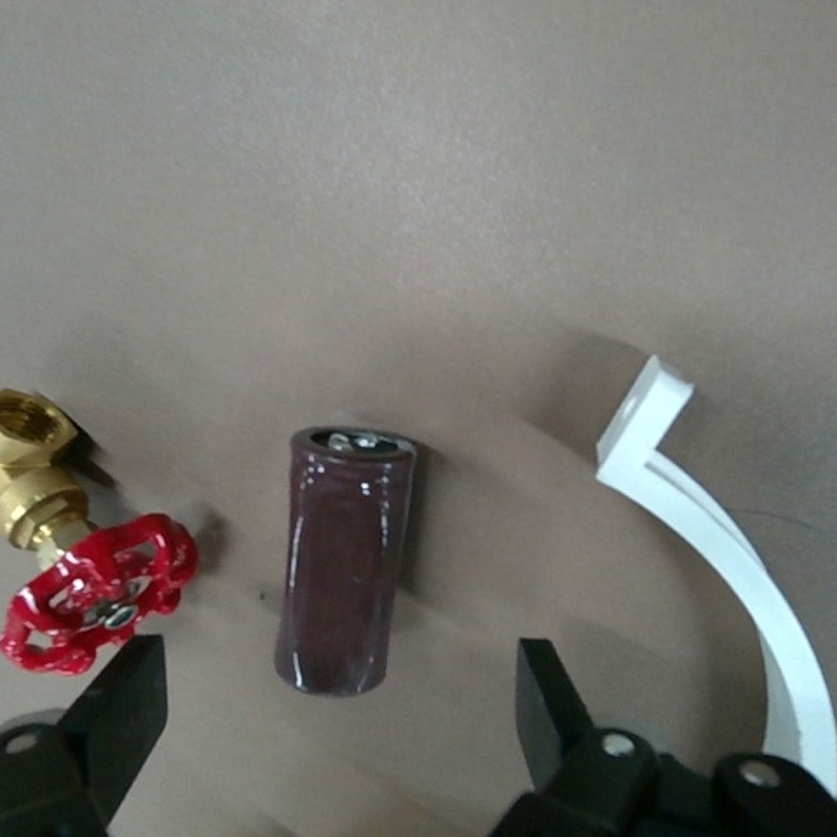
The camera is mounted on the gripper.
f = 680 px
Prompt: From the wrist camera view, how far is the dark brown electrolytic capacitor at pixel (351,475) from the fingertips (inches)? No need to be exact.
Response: 2 inches

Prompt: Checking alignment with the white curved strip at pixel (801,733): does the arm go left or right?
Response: right

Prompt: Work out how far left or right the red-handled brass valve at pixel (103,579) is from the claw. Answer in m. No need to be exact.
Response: 0.06 meters to the left

